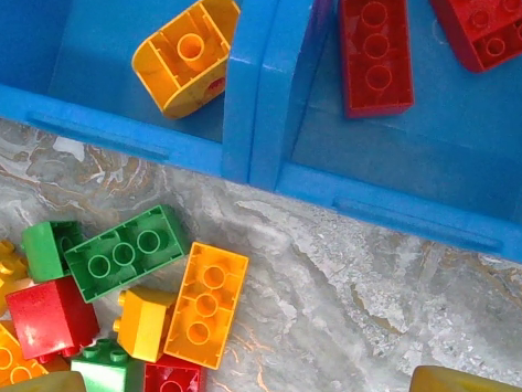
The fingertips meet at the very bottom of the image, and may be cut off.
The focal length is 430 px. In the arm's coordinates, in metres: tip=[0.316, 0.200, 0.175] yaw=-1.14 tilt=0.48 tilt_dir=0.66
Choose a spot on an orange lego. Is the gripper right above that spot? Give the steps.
Orange lego: at (214, 275)
Spot straight below the gripper: (279, 294)
Offset right in the picture ≈ -0.034 m
Offset up in the picture ≈ 0.014 m
Picture right, in the arm's axes = (cos(yaw), sin(yaw)) = (cos(-1.14), sin(-1.14)) = (0.418, -0.909)
Picture up, in the arm's axes = (-sin(yaw), cos(yaw)) = (0.909, 0.418)
Move = offset right × picture right + offset up × picture up = -0.034 × (0.418, -0.909) + 0.014 × (0.909, 0.418) = (-0.001, 0.037) m
New position = tip + move = (0.316, 0.200) + (-0.001, 0.037) = (0.315, 0.237) m
Length of the move = √((-0.001)² + 0.037²) = 0.037 m
Lined up (within 0.02 m)? 0.037 ≥ 0.02, so no
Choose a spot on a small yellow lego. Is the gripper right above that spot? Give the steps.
Small yellow lego: at (140, 328)
Spot straight below the gripper: (279, 294)
Offset right in the picture ≈ -0.072 m
Offset up in the picture ≈ -0.013 m
Picture right, in the arm's axes = (cos(yaw), sin(yaw)) = (cos(-1.14), sin(-1.14)) = (0.418, -0.909)
Picture up, in the arm's axes = (-sin(yaw), cos(yaw)) = (0.909, 0.418)
Move = offset right × picture right + offset up × picture up = -0.072 × (0.418, -0.909) + (-0.013) × (0.909, 0.418) = (-0.042, 0.060) m
New position = tip + move = (0.316, 0.200) + (-0.042, 0.060) = (0.274, 0.260) m
Length of the move = √((-0.042)² + 0.060²) = 0.073 m
Lined up (within 0.02 m)? 0.073 ≥ 0.02, so no
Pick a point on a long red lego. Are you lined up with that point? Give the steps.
Long red lego: at (487, 21)
Spot straight below the gripper: (279, 294)
Offset right in the picture ≈ 0.107 m
Offset up in the picture ≈ 0.139 m
Picture right, in the arm's axes = (cos(yaw), sin(yaw)) = (cos(-1.14), sin(-1.14)) = (0.418, -0.909)
Picture up, in the arm's axes = (-sin(yaw), cos(yaw)) = (0.909, 0.418)
Move = offset right × picture right + offset up × picture up = 0.107 × (0.418, -0.909) + 0.139 × (0.909, 0.418) = (0.171, -0.039) m
New position = tip + move = (0.316, 0.200) + (0.171, -0.039) = (0.487, 0.161) m
Length of the move = √(0.171² + (-0.039)²) = 0.175 m
Lined up (within 0.02 m)? 0.175 ≥ 0.02, so no
